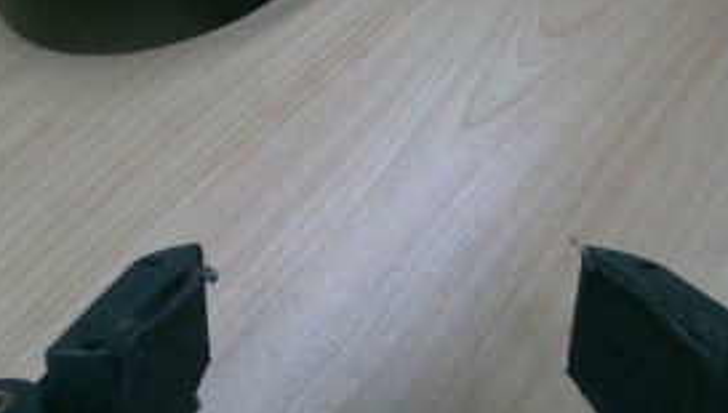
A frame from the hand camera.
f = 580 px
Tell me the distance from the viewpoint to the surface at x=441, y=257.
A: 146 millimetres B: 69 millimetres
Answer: A: 146 millimetres
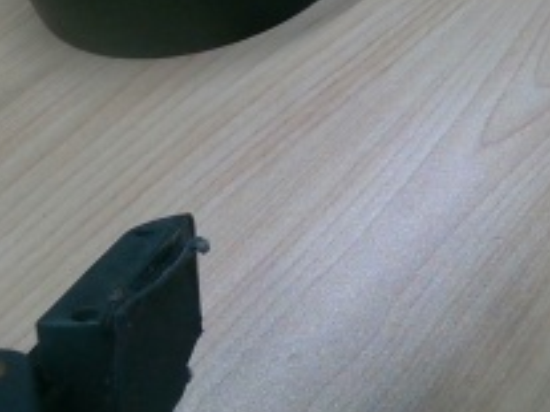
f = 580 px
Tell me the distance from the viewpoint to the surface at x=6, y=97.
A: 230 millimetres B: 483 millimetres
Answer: A: 230 millimetres
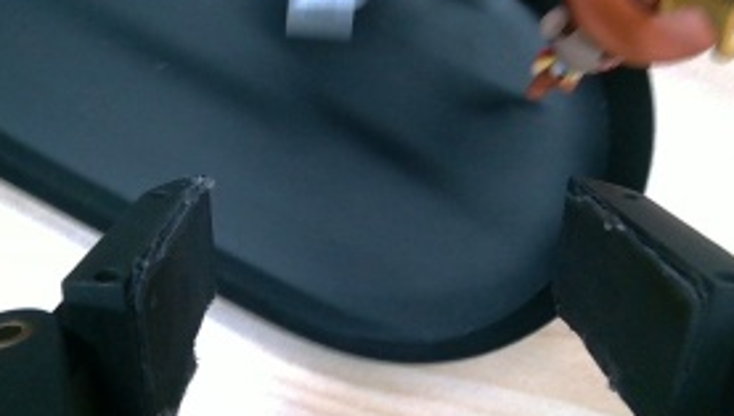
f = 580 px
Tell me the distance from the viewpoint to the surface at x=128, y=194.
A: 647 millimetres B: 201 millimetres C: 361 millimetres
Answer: B: 201 millimetres
